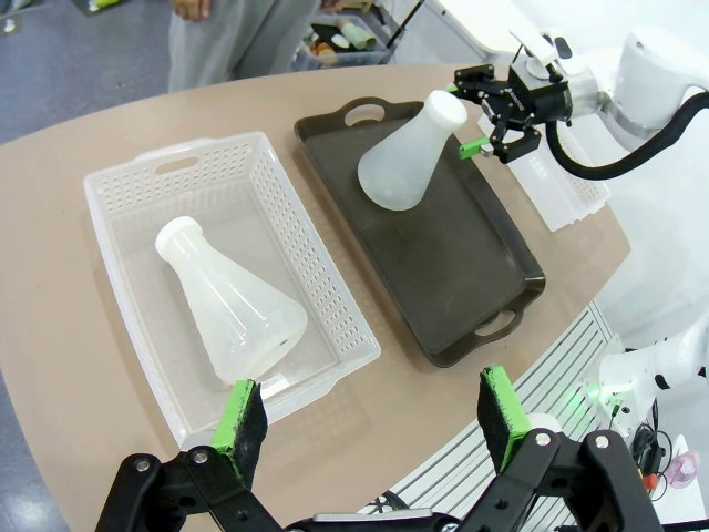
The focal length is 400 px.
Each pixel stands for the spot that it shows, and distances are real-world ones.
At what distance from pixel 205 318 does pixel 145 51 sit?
186.2cm

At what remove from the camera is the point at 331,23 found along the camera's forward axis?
1.979 meters

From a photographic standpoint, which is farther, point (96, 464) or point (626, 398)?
point (626, 398)

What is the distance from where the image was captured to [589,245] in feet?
2.475

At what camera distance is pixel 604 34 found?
3.795ft

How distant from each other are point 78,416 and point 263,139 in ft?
1.191

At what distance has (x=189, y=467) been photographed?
90mm

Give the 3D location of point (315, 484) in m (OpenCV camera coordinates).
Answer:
(-0.041, 0.228, 0.385)

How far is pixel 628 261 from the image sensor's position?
4.583ft

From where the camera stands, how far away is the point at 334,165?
55.7 centimetres

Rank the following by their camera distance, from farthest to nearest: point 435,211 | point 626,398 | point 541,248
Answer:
1. point 626,398
2. point 541,248
3. point 435,211

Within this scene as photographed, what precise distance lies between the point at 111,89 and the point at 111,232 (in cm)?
150.4

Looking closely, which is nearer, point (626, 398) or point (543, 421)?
point (543, 421)

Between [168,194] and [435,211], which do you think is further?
[435,211]

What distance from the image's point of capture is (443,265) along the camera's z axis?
563 mm

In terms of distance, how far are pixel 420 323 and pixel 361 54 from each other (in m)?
1.809

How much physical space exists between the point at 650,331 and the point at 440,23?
1771mm

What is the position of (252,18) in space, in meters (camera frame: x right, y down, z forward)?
(-0.241, -0.599, 0.801)

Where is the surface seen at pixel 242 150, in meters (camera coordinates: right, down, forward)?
(-0.131, -0.141, 0.443)

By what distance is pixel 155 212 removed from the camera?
0.428 metres

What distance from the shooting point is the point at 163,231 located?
375 mm

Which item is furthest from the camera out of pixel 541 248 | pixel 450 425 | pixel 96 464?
pixel 541 248

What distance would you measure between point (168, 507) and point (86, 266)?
379 mm
